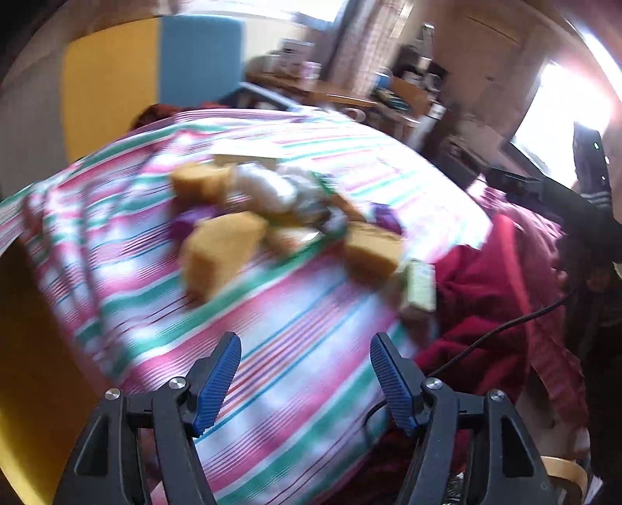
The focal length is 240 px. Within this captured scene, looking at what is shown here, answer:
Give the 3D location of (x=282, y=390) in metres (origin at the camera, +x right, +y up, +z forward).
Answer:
(-0.018, -0.093, 0.171)

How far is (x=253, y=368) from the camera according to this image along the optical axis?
17.6cm

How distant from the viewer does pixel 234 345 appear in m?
0.11

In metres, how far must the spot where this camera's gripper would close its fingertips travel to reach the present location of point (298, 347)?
0.07

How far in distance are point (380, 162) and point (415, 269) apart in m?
0.37

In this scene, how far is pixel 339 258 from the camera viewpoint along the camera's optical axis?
277 mm

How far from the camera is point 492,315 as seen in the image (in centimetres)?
18.2

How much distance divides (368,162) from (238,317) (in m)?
0.46

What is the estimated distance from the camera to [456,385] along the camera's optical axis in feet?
0.56

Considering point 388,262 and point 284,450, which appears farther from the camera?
point 388,262

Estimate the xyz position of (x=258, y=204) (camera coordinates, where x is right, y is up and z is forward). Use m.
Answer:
(-0.054, 0.076, 0.259)

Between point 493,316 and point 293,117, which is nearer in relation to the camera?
point 493,316

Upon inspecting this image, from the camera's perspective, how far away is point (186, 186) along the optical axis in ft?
0.80

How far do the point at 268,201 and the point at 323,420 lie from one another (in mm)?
219

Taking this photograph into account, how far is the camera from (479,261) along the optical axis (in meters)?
0.26

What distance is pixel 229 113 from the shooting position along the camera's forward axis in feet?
1.47

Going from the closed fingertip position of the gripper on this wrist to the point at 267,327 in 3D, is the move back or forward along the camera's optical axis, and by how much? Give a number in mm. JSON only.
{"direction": "forward", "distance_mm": 71}

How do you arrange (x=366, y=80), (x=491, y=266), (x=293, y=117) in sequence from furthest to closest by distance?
(x=366, y=80) → (x=293, y=117) → (x=491, y=266)

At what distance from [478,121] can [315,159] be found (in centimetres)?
275.4

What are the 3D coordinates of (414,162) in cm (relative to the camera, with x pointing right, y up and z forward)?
(32.3, 32.6, 60.8)

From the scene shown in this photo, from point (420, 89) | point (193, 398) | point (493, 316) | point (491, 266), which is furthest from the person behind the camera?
point (420, 89)

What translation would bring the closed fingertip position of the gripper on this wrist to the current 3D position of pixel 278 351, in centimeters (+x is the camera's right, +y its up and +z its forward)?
(-2.2, -3.2, 6.0)

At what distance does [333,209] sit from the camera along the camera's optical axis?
28.3cm

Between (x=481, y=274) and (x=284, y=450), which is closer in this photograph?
(x=284, y=450)

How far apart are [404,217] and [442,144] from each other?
2.56 m

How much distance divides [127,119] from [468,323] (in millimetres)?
1074

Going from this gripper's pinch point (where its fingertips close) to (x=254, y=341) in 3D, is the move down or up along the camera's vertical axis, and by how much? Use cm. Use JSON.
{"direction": "down", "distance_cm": 2.3}
